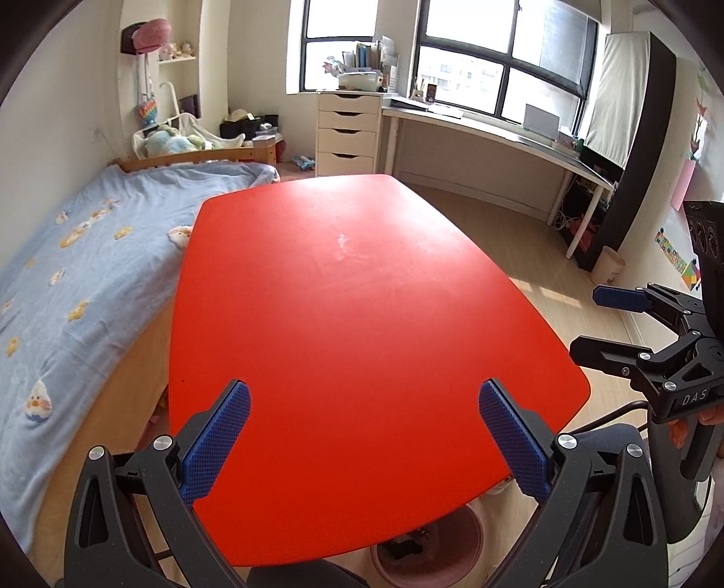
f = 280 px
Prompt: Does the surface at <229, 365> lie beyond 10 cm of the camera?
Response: Yes.

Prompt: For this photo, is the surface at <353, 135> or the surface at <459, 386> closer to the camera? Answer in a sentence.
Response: In the depth comparison of the surface at <353, 135> and the surface at <459, 386>, the closer one is the surface at <459, 386>.

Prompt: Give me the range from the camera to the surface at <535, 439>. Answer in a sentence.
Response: The distance between the lens and the surface at <535, 439> is 6.7 cm.

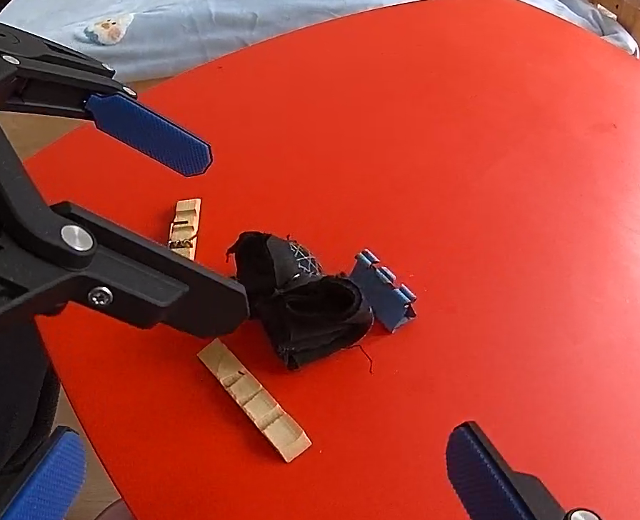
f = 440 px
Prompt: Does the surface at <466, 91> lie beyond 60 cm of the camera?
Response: No.

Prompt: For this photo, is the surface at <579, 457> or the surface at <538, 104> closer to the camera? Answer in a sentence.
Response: In the depth comparison of the surface at <579, 457> and the surface at <538, 104>, the closer one is the surface at <579, 457>.

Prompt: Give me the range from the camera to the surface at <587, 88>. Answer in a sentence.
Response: The distance between the lens and the surface at <587, 88> is 35.9 cm.

